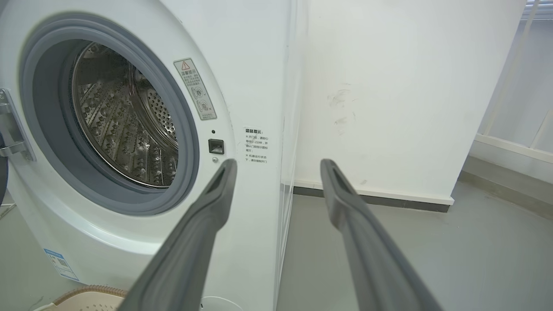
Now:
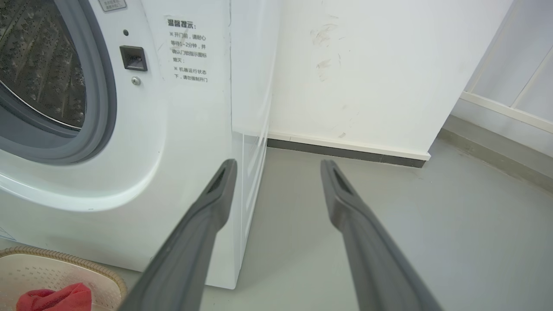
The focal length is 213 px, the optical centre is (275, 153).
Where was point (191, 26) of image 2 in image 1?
[259, 132]
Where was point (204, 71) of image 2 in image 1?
[265, 157]
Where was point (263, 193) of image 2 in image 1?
[291, 239]
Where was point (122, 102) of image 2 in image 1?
[202, 172]
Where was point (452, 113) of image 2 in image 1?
[473, 155]
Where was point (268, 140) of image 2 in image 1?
[295, 187]
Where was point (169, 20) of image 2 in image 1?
[246, 129]
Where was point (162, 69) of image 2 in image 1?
[237, 155]
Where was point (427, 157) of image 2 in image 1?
[451, 201]
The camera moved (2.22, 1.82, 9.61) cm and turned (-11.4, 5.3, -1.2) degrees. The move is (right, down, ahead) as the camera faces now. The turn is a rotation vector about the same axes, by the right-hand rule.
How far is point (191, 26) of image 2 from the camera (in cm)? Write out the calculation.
In image 1: (259, 132)
Lens distortion: small
With the camera's turn undone = (259, 132) rotated by (11.4, -5.3, 1.2) degrees = (239, 87)
Shift in y = 87 - 26 = 61 px
Pixels from centre = 87 - 153 = -66 px
Depth = (focal length * move down - pixels from centre * move ahead) / shift = (213 * 1.82 - (-66) * 9.61) / 61 = (387.66 - (-634.26)) / 61 = 1021.92 / 61 = 16.8 cm
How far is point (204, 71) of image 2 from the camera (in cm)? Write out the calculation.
In image 1: (265, 157)
Lens distortion: small
With the camera's turn undone = (265, 157) rotated by (11.4, -5.3, 1.2) degrees = (245, 114)
Shift in y = 114 - 71 = 43 px
Pixels from centre = 114 - 153 = -39 px
Depth = (focal length * move down - pixels from centre * move ahead) / shift = (213 * 1.82 - (-39) * 9.61) / 43 = (387.66 - (-374.79)) / 43 = 762.45 / 43 = 17.7 cm
